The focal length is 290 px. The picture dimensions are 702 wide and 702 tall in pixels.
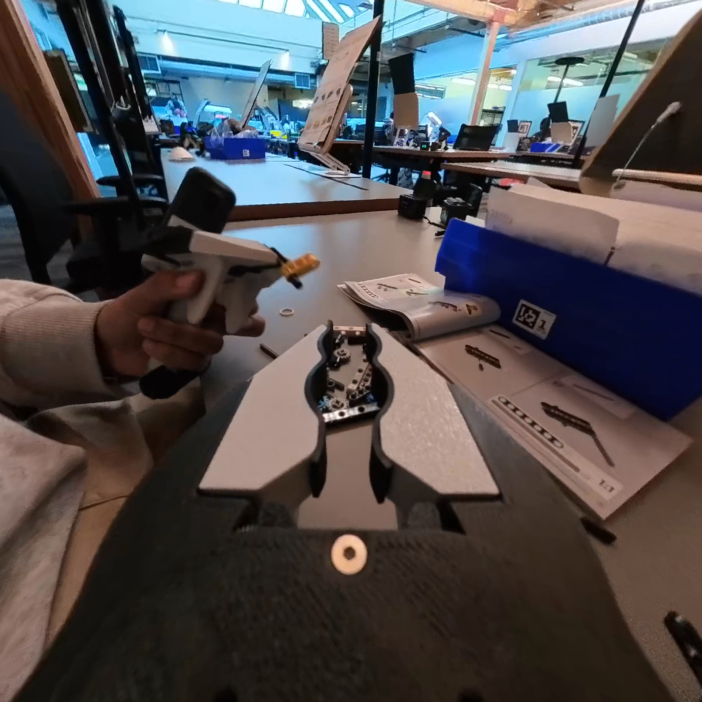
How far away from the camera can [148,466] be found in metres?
0.214

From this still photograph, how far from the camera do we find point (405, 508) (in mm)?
74

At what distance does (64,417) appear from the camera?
232 mm

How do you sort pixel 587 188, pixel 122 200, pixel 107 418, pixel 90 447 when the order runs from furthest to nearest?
pixel 122 200 → pixel 587 188 → pixel 107 418 → pixel 90 447

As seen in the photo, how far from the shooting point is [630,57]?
14.420 feet

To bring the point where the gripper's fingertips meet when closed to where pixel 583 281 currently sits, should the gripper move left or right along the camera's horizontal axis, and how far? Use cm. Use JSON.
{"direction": "right", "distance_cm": 20.3}

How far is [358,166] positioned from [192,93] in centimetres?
312.5

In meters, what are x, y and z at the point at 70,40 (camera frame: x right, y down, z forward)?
(-0.536, -0.593, 0.563)

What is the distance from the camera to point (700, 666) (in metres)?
0.113

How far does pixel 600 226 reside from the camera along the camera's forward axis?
0.762ft

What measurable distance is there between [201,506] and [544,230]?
335 millimetres

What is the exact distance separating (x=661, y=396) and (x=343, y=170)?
52.23 inches

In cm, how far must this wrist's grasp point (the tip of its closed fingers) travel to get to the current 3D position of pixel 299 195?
84.8

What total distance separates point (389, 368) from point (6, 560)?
204 millimetres

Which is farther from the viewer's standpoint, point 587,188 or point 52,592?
point 587,188

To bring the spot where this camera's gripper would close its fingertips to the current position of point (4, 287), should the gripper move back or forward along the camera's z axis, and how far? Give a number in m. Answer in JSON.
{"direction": "forward", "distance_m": 0.091}

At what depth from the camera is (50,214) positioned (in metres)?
0.864

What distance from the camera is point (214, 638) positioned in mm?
41

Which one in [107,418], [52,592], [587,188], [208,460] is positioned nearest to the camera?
[208,460]

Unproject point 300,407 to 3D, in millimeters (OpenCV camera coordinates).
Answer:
(-14, 16, 84)

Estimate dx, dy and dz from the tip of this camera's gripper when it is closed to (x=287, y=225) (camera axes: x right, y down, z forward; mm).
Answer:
(-149, -278, 535)

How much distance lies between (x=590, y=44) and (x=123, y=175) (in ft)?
25.347

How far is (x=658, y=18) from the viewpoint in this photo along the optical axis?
3945 mm

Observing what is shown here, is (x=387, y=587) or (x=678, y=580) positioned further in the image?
(x=678, y=580)

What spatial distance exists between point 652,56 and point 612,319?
712.9cm

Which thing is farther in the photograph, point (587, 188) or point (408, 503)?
point (587, 188)

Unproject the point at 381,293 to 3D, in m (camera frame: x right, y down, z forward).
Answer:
(0.041, -0.077, 0.397)
